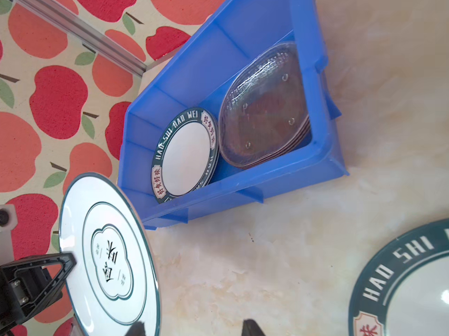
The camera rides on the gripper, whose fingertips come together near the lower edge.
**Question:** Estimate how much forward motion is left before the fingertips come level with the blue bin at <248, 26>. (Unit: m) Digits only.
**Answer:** 0.331

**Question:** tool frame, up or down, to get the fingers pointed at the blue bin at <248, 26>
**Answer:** up

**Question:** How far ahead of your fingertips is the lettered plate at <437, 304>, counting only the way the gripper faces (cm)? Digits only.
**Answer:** 6.5

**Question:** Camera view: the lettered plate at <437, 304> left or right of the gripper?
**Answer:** right

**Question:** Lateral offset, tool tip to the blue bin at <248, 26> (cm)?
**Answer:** 8.2 to the right

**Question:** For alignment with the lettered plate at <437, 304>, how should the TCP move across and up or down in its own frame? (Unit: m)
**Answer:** 0.193 to the right, 0.064 down

